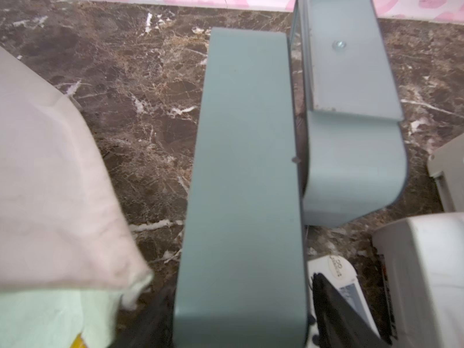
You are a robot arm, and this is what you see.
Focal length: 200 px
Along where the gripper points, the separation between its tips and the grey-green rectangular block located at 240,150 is 12 millimeters.
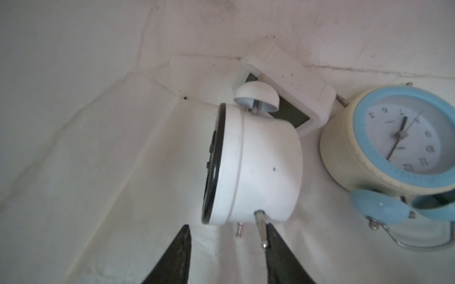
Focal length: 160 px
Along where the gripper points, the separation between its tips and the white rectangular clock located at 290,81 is 60 millimeters.
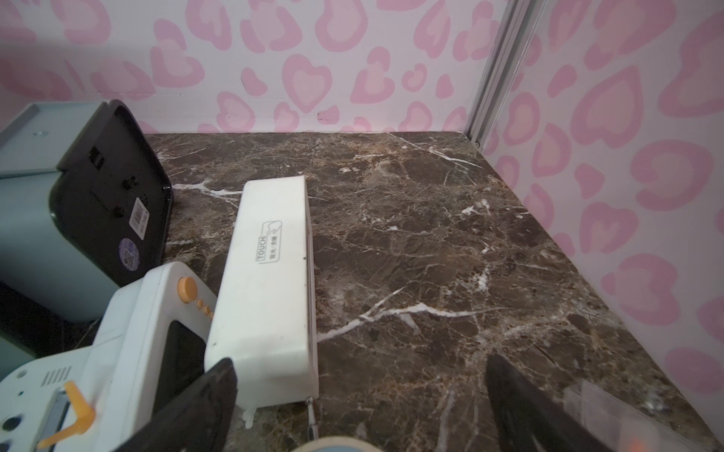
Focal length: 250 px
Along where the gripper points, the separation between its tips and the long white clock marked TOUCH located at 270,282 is 46 millimeters.
